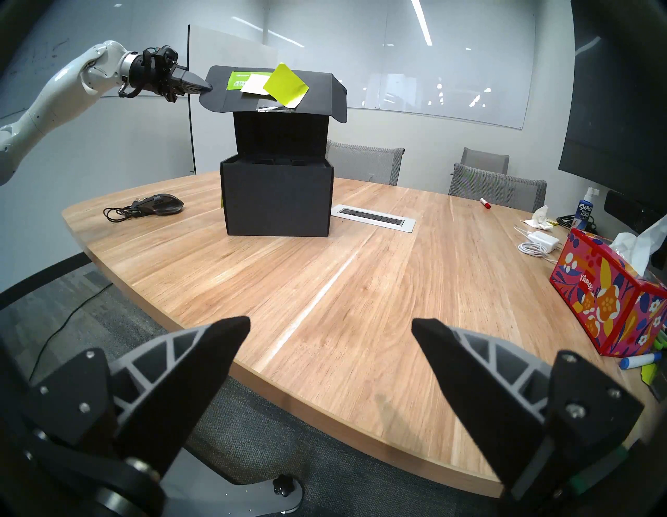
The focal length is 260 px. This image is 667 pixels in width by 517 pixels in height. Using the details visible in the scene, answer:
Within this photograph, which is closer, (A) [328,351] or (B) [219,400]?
(A) [328,351]

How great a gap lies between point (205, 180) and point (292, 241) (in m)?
0.720

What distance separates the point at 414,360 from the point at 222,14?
3.405m

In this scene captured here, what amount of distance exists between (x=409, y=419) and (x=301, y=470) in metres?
0.801

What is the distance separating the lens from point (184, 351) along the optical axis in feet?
0.246

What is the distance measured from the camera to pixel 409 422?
0.688 feet

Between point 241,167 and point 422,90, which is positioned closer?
point 241,167

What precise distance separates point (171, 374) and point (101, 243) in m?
0.594

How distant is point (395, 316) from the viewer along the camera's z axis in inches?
13.48

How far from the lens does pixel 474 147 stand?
239.6 centimetres

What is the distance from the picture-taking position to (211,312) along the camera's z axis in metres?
0.322

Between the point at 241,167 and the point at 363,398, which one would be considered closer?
the point at 363,398

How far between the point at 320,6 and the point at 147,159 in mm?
2519

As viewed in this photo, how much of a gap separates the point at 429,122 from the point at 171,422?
2997 mm

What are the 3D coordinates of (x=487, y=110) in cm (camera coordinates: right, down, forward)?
(153.6, -137.8, 222.1)

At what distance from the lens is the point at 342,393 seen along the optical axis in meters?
0.234

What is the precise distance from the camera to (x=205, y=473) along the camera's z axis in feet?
1.984

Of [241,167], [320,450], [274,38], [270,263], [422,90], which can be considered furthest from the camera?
[274,38]

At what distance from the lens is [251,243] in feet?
1.684

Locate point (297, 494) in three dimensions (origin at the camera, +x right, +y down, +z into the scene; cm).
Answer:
(-8.7, 66.3, 57.7)

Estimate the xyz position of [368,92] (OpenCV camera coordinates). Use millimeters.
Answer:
(417, -1735, 2631)

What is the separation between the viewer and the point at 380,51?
2.414 meters

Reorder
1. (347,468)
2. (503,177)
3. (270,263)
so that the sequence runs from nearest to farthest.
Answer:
(270,263), (347,468), (503,177)
